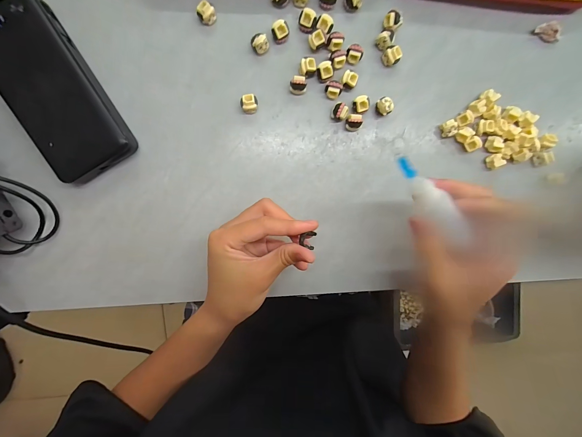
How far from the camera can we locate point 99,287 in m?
0.279

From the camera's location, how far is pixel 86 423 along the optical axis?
0.256 meters

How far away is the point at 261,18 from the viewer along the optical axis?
0.262m

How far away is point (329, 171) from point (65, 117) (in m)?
0.246

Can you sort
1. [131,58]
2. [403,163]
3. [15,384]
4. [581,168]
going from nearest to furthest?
[403,163]
[131,58]
[581,168]
[15,384]

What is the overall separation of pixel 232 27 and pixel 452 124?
23.3 cm

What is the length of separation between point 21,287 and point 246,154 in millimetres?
260

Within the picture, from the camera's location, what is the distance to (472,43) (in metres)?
0.277

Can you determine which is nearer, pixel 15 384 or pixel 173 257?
pixel 173 257

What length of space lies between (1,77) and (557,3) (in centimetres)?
51.4

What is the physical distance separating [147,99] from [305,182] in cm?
17.4

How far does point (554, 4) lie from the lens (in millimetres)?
261

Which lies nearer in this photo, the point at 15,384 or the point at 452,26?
the point at 452,26

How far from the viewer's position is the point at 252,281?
0.222m

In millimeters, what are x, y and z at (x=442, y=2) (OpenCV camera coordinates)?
(149, -213, 269)

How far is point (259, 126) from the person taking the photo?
273 mm

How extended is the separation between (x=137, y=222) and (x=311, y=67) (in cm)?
23.0

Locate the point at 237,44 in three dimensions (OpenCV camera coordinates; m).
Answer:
(-0.052, -0.168, 0.263)

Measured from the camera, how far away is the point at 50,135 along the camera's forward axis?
242 mm

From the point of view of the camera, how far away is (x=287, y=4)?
0.261 meters

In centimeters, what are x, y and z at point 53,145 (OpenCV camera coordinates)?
(-21.1, -6.5, 24.2)

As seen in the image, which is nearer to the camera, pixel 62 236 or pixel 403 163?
pixel 403 163

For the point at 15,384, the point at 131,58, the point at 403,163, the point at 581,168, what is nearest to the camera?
the point at 403,163
